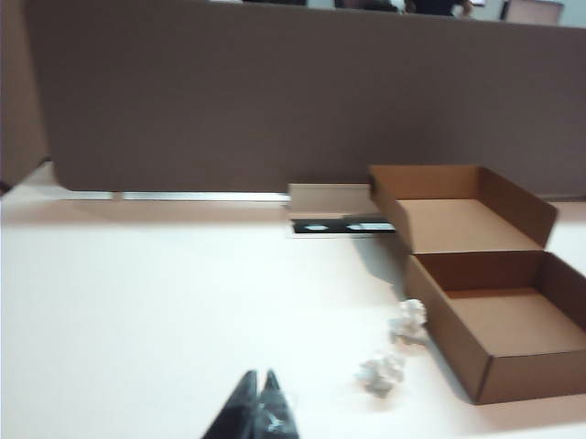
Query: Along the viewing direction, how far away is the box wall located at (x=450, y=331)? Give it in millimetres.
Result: 444 millimetres.
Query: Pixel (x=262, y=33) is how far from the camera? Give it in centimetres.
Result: 66.3 centimetres.
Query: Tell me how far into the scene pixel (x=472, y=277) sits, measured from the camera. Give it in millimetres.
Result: 571 millimetres.
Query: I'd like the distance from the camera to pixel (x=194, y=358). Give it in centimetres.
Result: 43.7 centimetres.
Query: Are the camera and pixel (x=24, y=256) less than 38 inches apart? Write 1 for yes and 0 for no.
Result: 1
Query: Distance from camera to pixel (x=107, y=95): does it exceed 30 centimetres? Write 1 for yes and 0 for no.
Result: 1
